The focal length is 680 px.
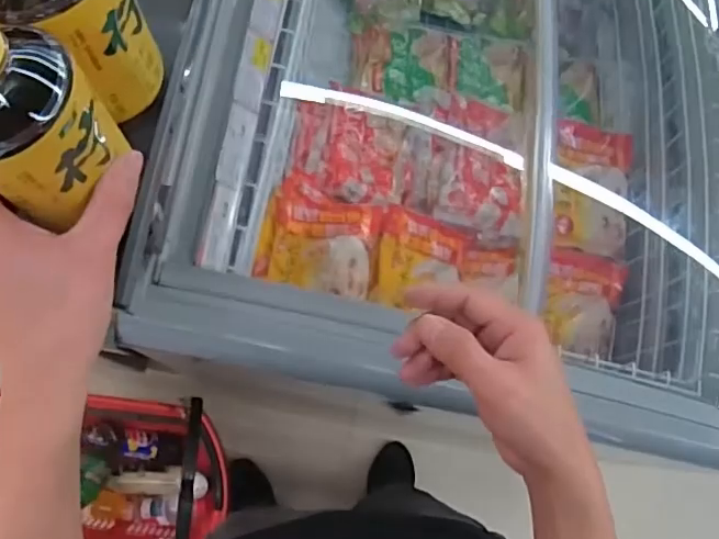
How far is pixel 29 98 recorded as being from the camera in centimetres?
25.8

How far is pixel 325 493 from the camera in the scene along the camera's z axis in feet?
4.583

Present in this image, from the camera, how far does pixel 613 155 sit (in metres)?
1.198

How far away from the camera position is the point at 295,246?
1.055 metres

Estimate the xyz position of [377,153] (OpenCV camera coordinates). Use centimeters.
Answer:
(3.6, -20.2, 118.1)

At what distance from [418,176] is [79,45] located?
37.17 inches

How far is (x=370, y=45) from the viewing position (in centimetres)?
135.6

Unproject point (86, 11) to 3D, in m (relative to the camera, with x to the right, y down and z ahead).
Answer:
(-0.114, -0.120, 0.269)

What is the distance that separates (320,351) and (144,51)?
0.425 meters

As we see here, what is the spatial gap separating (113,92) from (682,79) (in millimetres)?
982

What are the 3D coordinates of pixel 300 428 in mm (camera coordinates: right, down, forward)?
(-121, 331, 1384)

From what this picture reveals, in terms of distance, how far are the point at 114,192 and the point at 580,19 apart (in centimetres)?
145.7

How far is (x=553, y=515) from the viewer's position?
37.5 cm

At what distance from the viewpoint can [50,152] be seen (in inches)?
10.02

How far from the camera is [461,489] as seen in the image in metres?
1.433

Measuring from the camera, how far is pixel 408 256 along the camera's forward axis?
1084 mm
